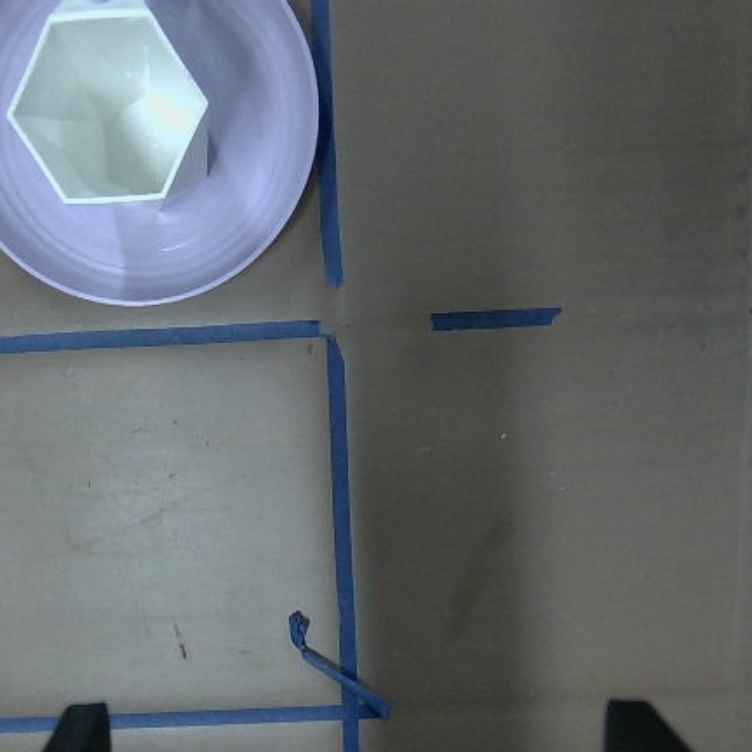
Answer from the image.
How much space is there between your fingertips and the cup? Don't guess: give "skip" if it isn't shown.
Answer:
36.5 cm
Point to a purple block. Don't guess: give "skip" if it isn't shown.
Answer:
skip
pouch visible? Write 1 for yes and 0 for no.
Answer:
0
